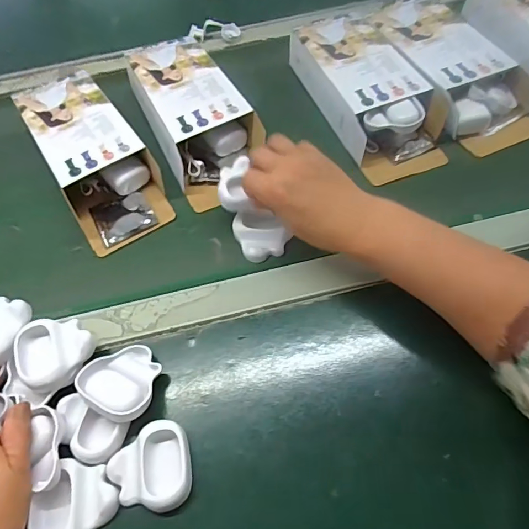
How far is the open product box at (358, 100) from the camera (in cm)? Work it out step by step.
Opposite edges: (324, 20), (425, 171)
Physical size: about 21.2 cm
Size in the image = sqrt((425 - 324)^2 + (171 - 20)^2) = 182 px
Focal length: about 440 px
Distance = focal length * physical size / size in the image = 440 * 21.2 / 182 = 51.3 cm
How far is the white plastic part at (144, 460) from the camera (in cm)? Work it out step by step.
Opposite edges: (157, 419), (157, 513)
Physical size: about 7.2 cm
Size in the image = 513 - 419 = 94 px
Distance = focal length * physical size / size in the image = 440 * 7.2 / 94 = 33.7 cm
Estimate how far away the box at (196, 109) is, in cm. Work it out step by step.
Opposite edges: (137, 48), (217, 207)
Physical size: about 21.1 cm
Size in the image = sqrt((217 - 137)^2 + (207 - 48)^2) = 178 px
Distance = focal length * physical size / size in the image = 440 * 21.1 / 178 = 52.2 cm
